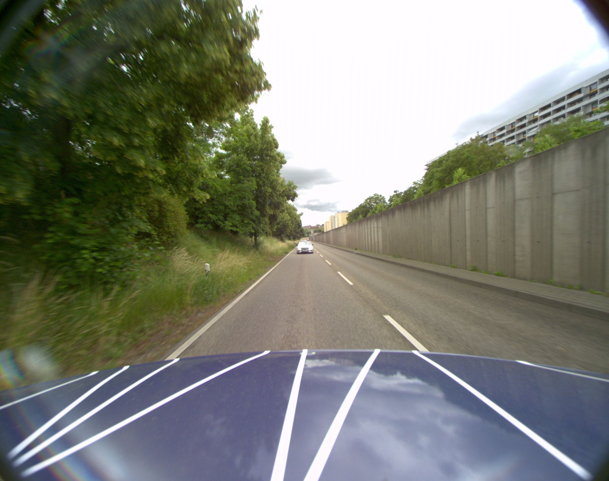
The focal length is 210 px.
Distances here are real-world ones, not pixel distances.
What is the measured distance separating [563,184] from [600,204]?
819mm

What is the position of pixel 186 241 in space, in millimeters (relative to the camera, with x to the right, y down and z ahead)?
(-5382, -73, 9624)

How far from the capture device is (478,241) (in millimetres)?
7316

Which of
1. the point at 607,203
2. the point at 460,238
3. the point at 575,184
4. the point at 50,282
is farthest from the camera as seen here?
the point at 460,238

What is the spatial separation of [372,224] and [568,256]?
1418cm

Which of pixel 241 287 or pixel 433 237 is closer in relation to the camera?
pixel 241 287

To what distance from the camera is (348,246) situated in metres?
29.9

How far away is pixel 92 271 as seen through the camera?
4074 millimetres

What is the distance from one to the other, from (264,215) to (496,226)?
47.9ft

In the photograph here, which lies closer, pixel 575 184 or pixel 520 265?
pixel 575 184

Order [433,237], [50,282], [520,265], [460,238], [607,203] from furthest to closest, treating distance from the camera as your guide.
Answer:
[433,237] > [460,238] > [520,265] > [607,203] > [50,282]

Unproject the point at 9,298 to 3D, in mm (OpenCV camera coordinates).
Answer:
(-4419, 834, 3191)

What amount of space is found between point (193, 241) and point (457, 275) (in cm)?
1123

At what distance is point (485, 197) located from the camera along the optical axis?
273 inches

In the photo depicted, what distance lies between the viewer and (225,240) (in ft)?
47.4

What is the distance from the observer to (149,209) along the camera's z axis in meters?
7.19

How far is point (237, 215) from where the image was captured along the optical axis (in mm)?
17357

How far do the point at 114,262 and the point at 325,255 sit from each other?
58.4 ft

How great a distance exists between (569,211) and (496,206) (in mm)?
1842

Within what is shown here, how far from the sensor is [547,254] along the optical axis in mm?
5255

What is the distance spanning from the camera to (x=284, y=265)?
14.6 metres

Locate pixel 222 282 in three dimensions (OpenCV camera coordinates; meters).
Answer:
(-2.81, 1.34, 7.20)

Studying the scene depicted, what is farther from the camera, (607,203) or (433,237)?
(433,237)
